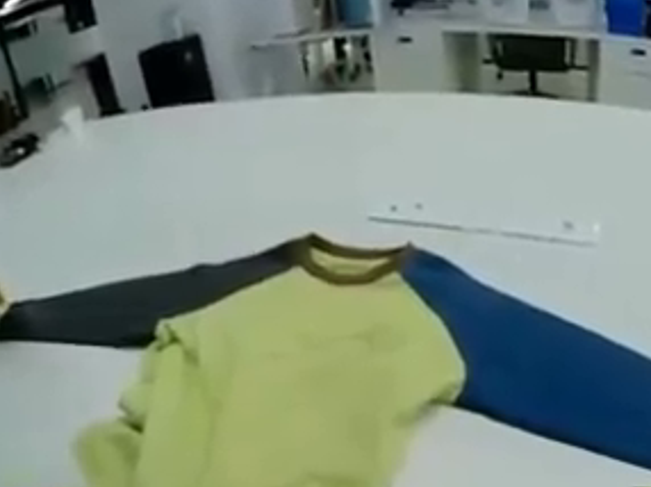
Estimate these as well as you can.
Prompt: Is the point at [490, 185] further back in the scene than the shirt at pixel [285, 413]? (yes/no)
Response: Yes.

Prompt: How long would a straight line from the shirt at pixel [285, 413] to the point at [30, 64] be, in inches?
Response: ~243.0 inches.

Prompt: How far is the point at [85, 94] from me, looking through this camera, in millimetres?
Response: ~3650 millimetres.

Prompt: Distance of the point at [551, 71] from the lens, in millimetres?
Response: ~2834 millimetres.

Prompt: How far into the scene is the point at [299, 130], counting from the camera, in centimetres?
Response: ~100.7 centimetres.

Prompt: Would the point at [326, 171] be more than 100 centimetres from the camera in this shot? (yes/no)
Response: No.

